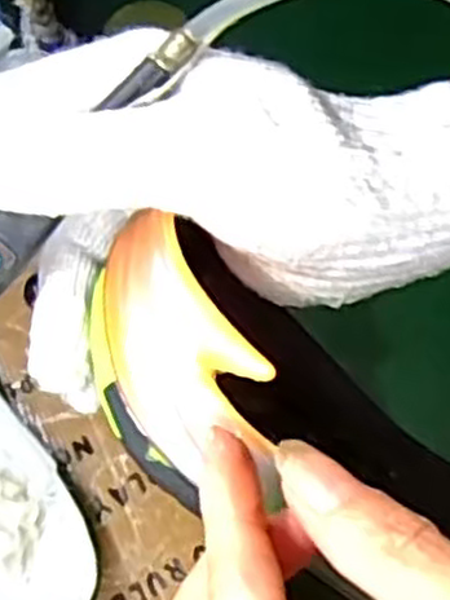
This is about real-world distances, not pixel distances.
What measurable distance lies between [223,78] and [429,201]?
0.213 feet

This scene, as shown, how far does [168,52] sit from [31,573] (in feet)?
1.202

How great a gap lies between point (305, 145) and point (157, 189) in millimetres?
39

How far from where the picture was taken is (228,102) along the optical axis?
0.235m

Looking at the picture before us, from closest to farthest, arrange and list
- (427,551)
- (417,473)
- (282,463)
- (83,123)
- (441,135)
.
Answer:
(427,551) → (282,463) → (83,123) → (441,135) → (417,473)

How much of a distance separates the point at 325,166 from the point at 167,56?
0.166ft

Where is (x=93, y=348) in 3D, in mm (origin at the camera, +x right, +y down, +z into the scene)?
(-35, 13, 247)

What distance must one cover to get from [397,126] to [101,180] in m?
0.083

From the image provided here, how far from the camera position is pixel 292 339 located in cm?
29.5

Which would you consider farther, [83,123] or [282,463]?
[83,123]

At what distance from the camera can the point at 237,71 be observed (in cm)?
24.3

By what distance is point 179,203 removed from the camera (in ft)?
0.777

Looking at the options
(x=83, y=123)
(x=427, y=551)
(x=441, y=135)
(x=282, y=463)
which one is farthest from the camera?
(x=441, y=135)

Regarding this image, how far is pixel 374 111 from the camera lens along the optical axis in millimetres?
258

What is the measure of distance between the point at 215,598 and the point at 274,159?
0.107 metres

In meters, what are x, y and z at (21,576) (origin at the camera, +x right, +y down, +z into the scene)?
(-0.115, 0.156, 0.519)

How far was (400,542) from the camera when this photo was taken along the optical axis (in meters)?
0.185

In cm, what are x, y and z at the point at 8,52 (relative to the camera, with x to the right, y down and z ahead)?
(-16.1, -18.5, 67.1)

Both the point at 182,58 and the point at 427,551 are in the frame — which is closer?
the point at 427,551

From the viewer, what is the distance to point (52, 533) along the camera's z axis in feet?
1.728

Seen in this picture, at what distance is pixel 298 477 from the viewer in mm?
200

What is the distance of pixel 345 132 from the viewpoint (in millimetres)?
244
